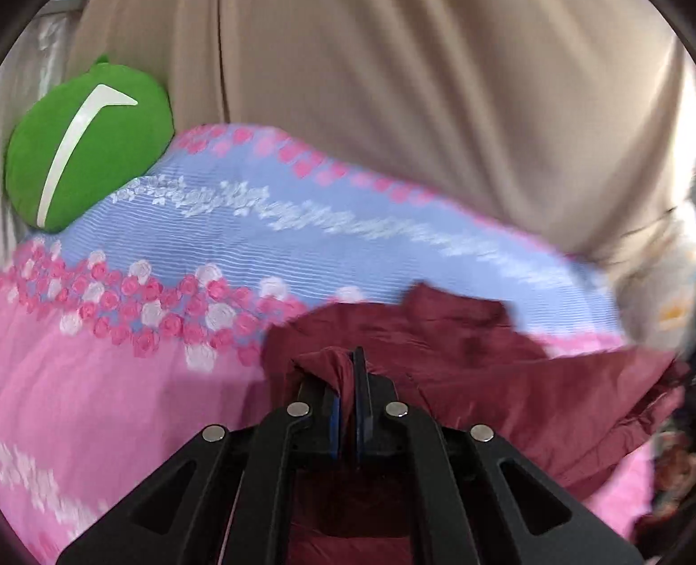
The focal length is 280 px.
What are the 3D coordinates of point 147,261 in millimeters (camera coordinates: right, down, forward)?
(-271, -29, 302)

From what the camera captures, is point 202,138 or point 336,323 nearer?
point 336,323

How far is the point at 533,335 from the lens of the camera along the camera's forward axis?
438mm

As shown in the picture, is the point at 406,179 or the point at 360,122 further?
the point at 406,179

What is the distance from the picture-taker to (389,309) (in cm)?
34.9

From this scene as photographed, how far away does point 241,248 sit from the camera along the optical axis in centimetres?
36.0

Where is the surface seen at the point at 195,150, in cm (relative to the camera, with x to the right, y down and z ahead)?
(-25.6, -22.4, 37.8)

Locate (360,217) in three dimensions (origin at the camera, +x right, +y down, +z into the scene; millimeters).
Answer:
(21, -114, 477)

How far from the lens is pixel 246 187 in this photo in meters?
0.403

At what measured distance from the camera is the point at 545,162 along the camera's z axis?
42.5 cm

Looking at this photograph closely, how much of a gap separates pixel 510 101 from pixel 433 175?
0.739 ft

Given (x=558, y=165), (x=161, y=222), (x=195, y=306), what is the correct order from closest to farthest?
(x=195, y=306) → (x=161, y=222) → (x=558, y=165)

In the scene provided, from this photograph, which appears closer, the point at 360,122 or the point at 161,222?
the point at 161,222

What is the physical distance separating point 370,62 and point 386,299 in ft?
1.239

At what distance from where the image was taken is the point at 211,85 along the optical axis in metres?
0.360

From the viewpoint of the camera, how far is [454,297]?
1.269 feet

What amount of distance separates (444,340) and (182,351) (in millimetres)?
307

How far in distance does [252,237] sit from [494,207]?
0.516 meters

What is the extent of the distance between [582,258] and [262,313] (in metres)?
0.922

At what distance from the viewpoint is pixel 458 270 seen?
1.487ft

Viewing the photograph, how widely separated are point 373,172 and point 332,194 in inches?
4.35

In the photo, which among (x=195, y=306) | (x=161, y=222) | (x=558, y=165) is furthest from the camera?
(x=558, y=165)

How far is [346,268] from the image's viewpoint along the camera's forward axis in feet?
1.323
